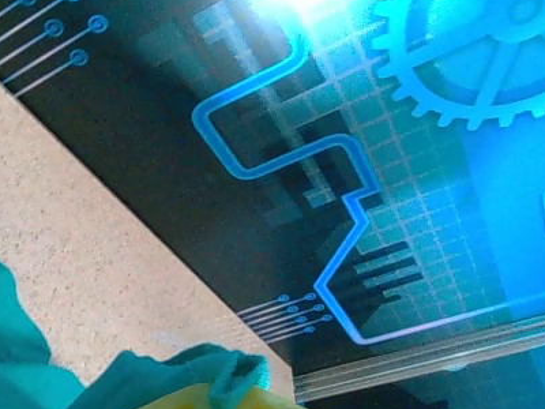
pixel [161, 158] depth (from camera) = 62.4cm.
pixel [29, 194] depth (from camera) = 50.2cm.
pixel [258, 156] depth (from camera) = 63.9cm.
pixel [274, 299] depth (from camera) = 85.8cm.
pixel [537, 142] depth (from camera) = 66.9cm.
